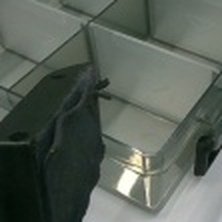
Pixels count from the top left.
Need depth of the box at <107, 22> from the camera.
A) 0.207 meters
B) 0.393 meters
A) 0.207 meters
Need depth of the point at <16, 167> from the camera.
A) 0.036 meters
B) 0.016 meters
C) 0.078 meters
C) 0.078 meters
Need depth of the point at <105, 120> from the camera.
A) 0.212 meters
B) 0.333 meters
A) 0.212 meters
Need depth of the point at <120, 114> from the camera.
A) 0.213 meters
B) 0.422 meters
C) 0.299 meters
A) 0.213 meters
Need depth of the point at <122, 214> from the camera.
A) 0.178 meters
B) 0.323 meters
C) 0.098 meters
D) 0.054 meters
A) 0.178 meters
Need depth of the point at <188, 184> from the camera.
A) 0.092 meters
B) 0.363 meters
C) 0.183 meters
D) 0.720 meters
C) 0.183 meters
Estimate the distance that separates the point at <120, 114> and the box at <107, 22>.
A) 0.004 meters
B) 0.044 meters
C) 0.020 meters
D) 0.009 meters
B) 0.044 meters
